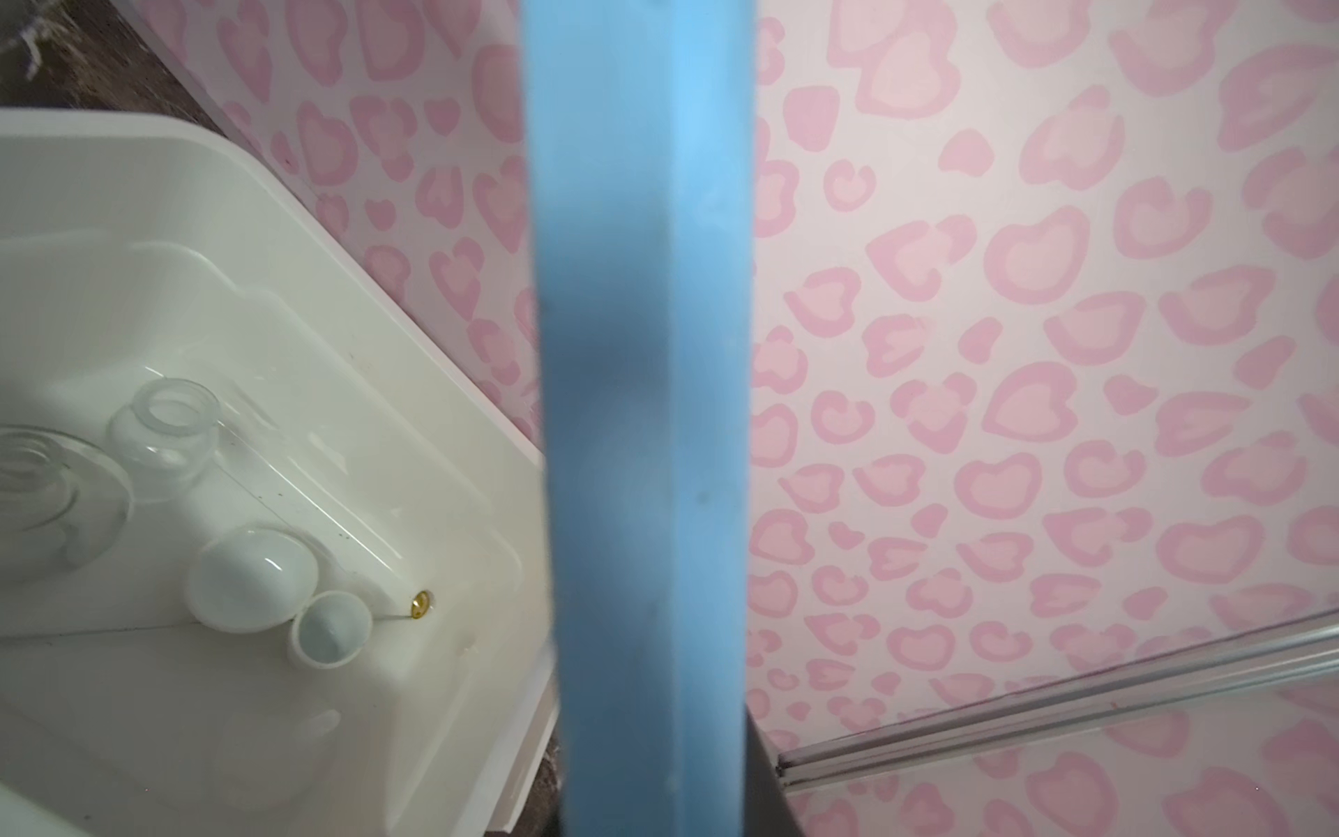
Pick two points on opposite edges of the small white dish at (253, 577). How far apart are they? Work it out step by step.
Physical size: about 6.3 cm
Opposite edges: (251, 528), (251, 632)
Size in the image = 632 - 528 = 104 px
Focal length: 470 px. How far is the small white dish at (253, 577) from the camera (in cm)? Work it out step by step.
Depth = focal length * physical size / size in the image = 470 * 6.3 / 104 = 28.5 cm
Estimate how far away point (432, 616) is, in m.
0.384
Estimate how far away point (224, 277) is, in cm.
28.2
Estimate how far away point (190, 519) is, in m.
0.302
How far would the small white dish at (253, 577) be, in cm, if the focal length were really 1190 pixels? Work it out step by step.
Depth = focal length * physical size / size in the image = 1190 * 6.3 / 104 = 72.1 cm
